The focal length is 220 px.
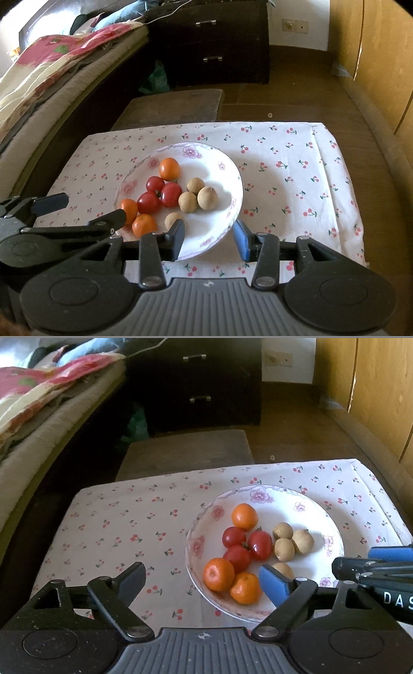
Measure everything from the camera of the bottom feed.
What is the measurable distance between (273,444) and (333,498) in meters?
0.649

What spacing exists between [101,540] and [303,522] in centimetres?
29.0

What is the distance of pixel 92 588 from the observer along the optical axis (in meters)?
0.083

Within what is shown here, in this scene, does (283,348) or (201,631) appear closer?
(201,631)

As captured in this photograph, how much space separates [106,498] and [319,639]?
15.14 inches

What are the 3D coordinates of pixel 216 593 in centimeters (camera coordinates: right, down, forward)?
(1.1, 8.9, 21.0)

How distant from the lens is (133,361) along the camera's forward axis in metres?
0.731

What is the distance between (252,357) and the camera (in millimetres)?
748

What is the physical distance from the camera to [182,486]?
35.8cm

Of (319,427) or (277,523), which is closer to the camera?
(277,523)

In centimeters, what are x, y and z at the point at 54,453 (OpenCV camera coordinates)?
(-31.9, -11.5, 36.9)

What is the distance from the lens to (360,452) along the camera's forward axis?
2.722 ft

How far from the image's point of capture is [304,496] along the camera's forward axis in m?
0.272

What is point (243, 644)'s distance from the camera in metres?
0.053

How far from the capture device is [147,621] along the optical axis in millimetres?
213

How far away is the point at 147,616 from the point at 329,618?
0.695 feet

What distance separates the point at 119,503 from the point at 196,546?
0.573ft

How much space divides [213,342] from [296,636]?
0.952 metres

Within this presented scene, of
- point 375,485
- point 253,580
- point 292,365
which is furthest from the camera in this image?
point 292,365

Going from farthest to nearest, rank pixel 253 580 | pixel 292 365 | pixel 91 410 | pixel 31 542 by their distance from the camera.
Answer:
pixel 292 365 → pixel 91 410 → pixel 31 542 → pixel 253 580

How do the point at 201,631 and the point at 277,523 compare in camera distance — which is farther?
the point at 277,523

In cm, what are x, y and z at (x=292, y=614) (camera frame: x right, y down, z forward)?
(3.1, 3.8, 6.6)

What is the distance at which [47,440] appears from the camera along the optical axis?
327 millimetres
